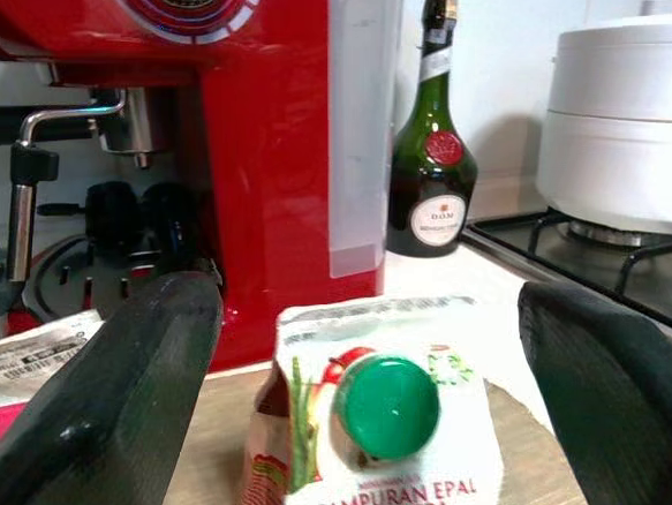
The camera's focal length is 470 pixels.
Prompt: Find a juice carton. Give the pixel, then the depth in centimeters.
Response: <379, 416>, 13.2cm

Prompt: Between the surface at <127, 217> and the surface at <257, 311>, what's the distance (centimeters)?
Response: 17.6

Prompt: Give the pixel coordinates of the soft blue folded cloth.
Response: Can't see any soft blue folded cloth.

